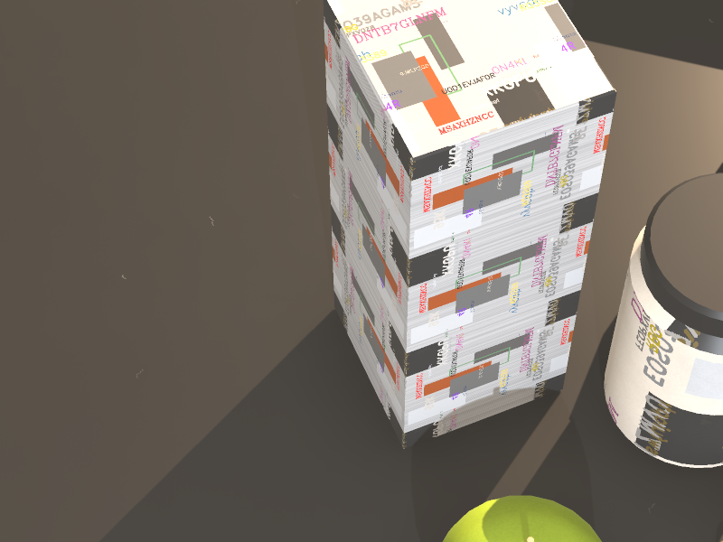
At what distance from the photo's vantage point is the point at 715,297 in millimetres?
604

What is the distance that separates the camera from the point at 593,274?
0.745m

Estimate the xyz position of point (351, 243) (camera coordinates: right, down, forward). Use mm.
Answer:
(-4, -11, 662)

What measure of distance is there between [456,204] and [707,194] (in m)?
0.113

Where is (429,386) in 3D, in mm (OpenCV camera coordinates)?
(26, 44, 663)

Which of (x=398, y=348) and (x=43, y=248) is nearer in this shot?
(x=398, y=348)

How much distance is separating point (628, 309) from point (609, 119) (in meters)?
0.103

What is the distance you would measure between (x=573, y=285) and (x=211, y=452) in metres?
0.165

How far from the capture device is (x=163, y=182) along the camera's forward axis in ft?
2.538

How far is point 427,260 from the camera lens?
0.589 meters

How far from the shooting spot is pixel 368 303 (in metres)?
0.668

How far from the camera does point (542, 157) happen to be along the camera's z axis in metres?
0.566

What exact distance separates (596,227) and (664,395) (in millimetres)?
127

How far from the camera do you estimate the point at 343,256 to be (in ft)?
2.238

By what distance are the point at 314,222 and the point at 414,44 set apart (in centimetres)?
20.8

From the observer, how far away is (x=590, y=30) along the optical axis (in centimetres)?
82.1

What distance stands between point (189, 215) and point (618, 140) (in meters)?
0.197

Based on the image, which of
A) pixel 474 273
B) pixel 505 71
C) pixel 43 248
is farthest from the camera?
pixel 43 248

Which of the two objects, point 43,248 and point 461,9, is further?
point 43,248

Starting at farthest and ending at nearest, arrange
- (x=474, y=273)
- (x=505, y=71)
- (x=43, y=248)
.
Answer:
(x=43, y=248), (x=474, y=273), (x=505, y=71)

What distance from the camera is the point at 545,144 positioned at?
560 millimetres

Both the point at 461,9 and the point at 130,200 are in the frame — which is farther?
the point at 130,200

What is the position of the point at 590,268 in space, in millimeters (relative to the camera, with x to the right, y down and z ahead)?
(99, -1, 746)
